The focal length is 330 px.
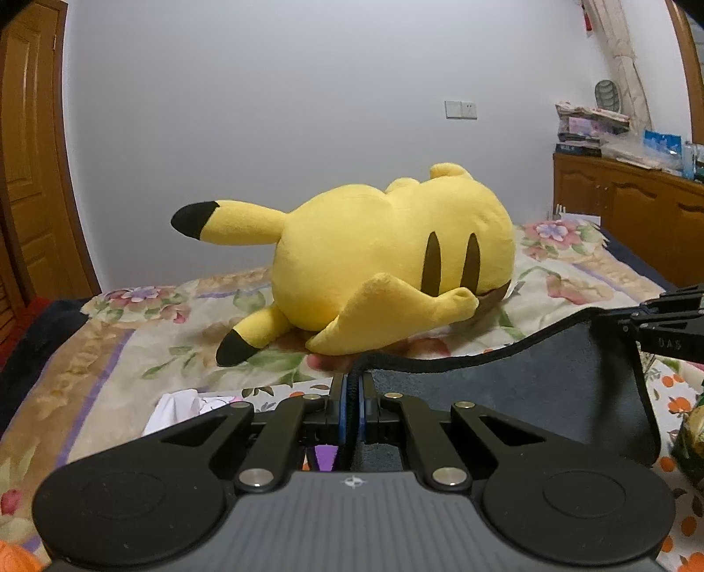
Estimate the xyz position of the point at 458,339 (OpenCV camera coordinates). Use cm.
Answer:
(16.3, 5.4, 49.9)

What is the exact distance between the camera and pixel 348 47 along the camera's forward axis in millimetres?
1160

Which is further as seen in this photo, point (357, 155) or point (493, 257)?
point (357, 155)

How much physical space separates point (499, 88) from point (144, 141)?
1796 mm

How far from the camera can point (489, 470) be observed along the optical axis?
0.064 meters

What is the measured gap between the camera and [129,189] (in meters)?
1.264

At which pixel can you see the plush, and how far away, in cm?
(387, 264), 43.8 cm

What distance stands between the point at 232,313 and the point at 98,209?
53.84 inches

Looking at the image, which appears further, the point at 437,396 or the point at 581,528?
the point at 437,396

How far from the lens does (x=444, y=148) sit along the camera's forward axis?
4.712 ft

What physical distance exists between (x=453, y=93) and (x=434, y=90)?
4.19 inches

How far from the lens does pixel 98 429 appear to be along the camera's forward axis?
0.320 m

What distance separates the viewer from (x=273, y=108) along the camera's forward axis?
124.5 centimetres

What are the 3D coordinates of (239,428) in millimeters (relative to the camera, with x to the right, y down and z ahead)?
(-32, 34, 81)

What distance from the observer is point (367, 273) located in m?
0.427

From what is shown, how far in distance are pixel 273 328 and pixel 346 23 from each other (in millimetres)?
1472

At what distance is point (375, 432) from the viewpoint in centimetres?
9.8

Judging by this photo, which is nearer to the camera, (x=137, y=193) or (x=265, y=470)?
(x=265, y=470)
